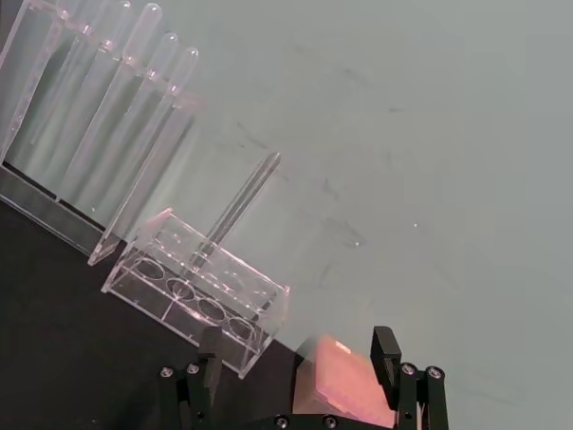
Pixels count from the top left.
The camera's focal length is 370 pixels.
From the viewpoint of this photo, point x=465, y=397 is 17 inches away.
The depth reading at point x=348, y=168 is 15 inches.
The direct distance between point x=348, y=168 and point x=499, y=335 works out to 10 inches.
